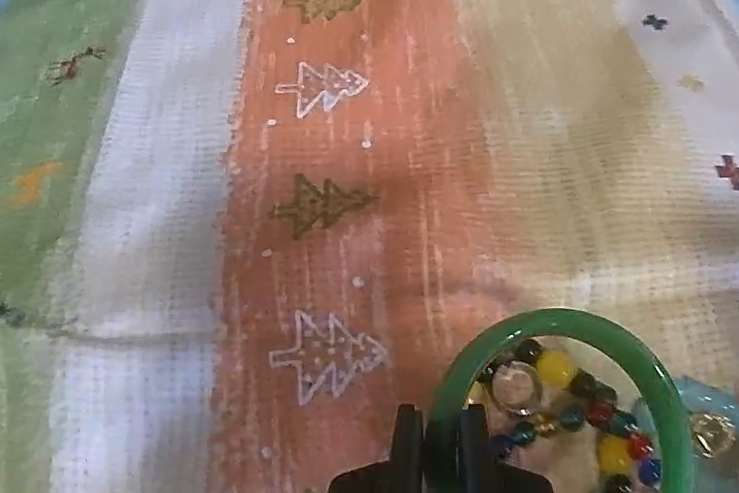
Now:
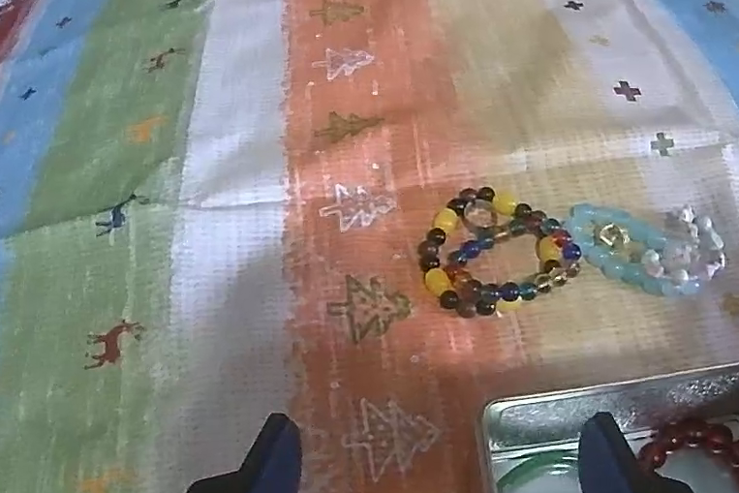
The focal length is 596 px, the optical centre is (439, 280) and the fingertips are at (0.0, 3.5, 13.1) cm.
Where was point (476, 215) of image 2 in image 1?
[510, 388]
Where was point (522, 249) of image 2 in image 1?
[576, 453]
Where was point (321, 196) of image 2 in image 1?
[272, 329]
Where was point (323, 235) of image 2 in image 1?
[272, 406]
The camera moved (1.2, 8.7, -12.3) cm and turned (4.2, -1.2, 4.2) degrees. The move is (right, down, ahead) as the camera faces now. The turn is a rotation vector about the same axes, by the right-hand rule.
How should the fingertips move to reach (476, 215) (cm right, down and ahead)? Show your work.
Same point in image 1: (510, 388)
Lens distortion: small
Corrected for the turn = (510, 388) rotated by (-4.2, 1.2, -4.2) degrees = (533, 428)
Parallax in y = 428 − 215 = 213 px
Pixels from centre = 428 − 280 = 148 px
Depth = (focal length × move down − pixels from centre × move ahead) ÷ parallax = (596 × 8.7 − 148 × (-12.3)) ÷ 213 = (5185.2 − (-1820.4)) ÷ 213 = 7005.6 ÷ 213 = 32.9 cm
Right of the camera = (x − centre x) × depth ÷ focal length = (476 − 439) × 32.9 ÷ 596 = 2.0 cm
Down from the camera = (y − centre y) × depth ÷ focal length = (215 − 280) × 32.9 ÷ 596 = -3.6 cm
Offset = (right, down, depth) − fingertips = (2.0, -3.6, 32.9) − (0.0, 3.5, 13.1) = (2.0, -7.1, 19.8) cm
Would closing now pinch that exact spot? no
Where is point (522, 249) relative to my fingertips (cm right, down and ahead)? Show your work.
Same point in image 1: (576, 453)
Lens distortion: small
Corrected for the turn = (576, 453) rotated by (-4.2, 1.2, -4.2) degrees = (607, 491)
Parallax in y = 491 − 249 = 242 px
Pixels from centre = 491 − 280 = 211 px
Depth = (focal length × move down − pixels from centre × move ahead) ÷ parallax = (596 × 8.7 − 211 × (-12.3)) ÷ 242 = (5185.2 − (-2595.3)) ÷ 242 = 7780.5 ÷ 242 = 32.2 cm
Right of the camera = (x − centre x) × depth ÷ focal length = (522 − 439) × 32.2 ÷ 596 = 4.5 cm
Down from the camera = (y − centre y) × depth ÷ focal length = (249 − 280) × 32.2 ÷ 596 = -1.7 cm
Offset = (right, down, depth) − fingertips = (4.5, -1.7, 32.2) − (0.0, 3.5, 13.1) = (4.5, -5.2, 19.1) cm
Would closing now pinch that exact spot? no
